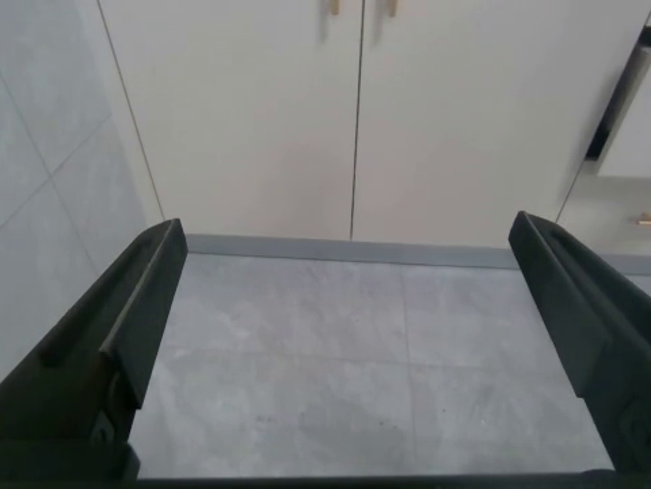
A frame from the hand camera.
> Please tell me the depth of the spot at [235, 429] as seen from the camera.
73.5 cm
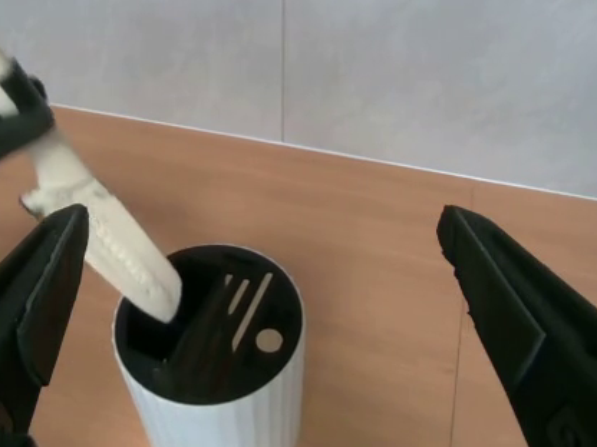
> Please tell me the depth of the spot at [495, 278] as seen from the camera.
10.9 cm
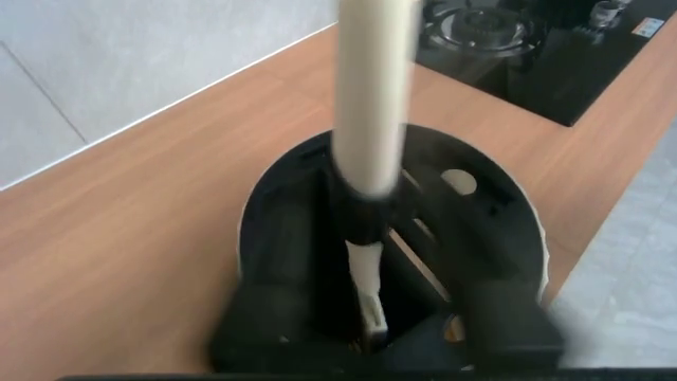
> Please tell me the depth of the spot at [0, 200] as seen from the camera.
43.3 cm
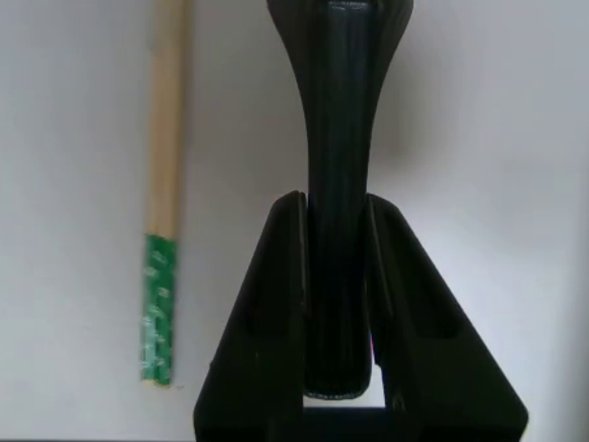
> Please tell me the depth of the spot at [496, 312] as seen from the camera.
20.3 cm
